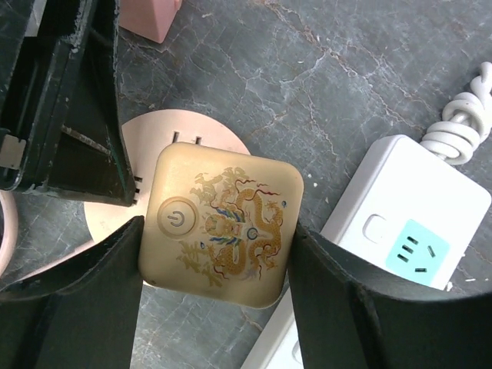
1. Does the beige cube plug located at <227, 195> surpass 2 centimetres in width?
yes
